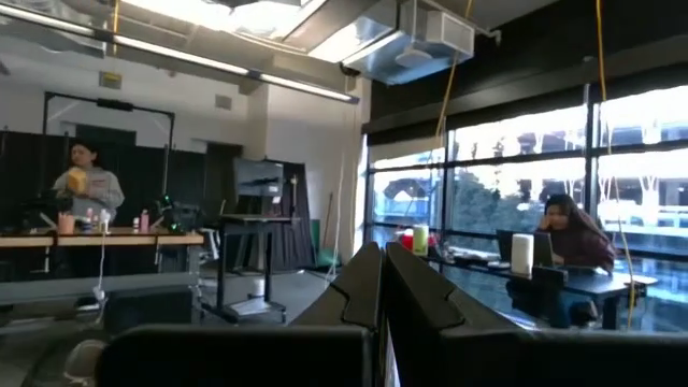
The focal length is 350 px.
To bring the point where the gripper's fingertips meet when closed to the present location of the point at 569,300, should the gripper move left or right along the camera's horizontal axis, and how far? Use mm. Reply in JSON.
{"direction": "right", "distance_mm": 1351}

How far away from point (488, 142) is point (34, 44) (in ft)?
16.29

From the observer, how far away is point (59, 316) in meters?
2.29

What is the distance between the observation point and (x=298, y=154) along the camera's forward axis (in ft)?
15.23

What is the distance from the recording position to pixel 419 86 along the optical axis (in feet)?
14.53

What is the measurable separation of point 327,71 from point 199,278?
2.86 metres

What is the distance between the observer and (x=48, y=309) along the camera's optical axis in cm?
227.5

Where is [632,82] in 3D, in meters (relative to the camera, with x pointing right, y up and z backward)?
(2.350, 0.944, -2.834)

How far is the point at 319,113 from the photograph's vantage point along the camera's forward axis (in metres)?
4.83

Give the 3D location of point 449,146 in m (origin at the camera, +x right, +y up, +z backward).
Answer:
(1.244, 0.608, -4.217)

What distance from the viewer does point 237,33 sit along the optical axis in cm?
317.8

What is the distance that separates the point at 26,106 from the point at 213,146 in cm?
184.2

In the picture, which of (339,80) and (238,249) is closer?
(238,249)

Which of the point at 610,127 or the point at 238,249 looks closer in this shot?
the point at 610,127

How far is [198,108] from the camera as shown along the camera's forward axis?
4.37 meters

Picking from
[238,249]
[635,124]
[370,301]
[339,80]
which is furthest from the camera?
[339,80]

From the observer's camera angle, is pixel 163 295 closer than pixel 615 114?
Yes

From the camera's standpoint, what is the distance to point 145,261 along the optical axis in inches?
96.46

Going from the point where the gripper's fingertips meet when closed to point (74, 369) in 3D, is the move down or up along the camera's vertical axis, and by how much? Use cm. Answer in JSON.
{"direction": "down", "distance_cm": 64.0}

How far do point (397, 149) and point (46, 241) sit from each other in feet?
12.75

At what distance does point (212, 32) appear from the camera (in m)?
3.51

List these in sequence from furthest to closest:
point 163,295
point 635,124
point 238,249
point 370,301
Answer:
1. point 238,249
2. point 635,124
3. point 163,295
4. point 370,301

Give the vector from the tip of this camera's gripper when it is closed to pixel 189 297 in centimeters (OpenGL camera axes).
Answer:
(-110.7, -67.9, -229.9)

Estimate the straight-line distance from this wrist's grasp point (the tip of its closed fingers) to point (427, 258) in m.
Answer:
2.54

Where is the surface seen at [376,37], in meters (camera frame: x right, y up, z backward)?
(0.277, 1.503, -3.261)

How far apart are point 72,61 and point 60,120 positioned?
123.9 centimetres

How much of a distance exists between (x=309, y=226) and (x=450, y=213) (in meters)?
2.22
